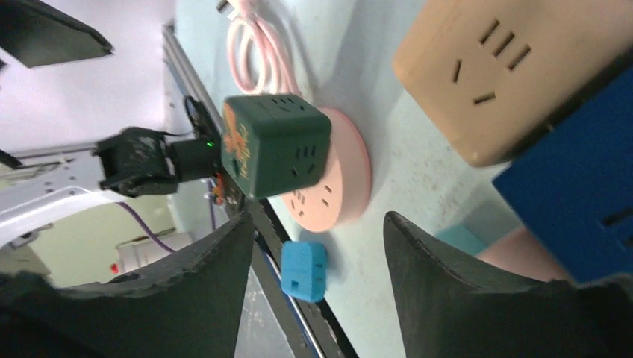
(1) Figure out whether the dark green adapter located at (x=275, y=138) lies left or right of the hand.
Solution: Left.
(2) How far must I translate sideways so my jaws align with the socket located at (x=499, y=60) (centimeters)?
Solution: 5.4 centimeters to the right, roughly.
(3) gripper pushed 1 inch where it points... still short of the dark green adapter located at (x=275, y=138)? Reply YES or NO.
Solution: YES.
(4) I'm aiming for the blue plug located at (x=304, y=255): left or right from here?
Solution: Left, as far as I can tell.
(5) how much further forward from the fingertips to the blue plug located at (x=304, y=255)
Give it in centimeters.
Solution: That'd be 6.1 centimeters.
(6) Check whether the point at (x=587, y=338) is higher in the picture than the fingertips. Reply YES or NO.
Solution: NO.
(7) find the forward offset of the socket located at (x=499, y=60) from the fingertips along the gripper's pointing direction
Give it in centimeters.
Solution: 0.5 centimeters forward.
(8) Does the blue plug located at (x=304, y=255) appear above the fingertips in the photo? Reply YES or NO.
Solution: NO.
